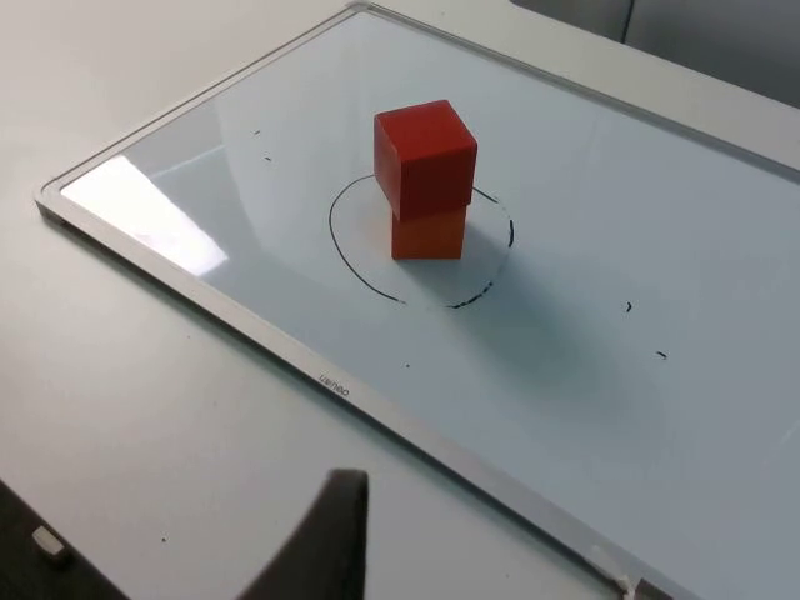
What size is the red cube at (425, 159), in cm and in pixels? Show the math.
True size ≈ 6.7 cm
Edges: (415, 107), (437, 213)
Size in pixels = √((437 - 415)² + (213 - 107)²) = 108 px
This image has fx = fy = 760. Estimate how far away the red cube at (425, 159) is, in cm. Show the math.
Distance from the camera = focal length · true size / size in pixels = 760 · 6.7 / 108 = 47.1 cm
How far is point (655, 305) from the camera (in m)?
0.511
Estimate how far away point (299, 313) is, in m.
0.499
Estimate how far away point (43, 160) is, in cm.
60.5
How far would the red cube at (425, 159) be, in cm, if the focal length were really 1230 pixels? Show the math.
Distance from the camera = focal length · true size / size in pixels = 1230 · 6.7 / 108 = 76.3 cm
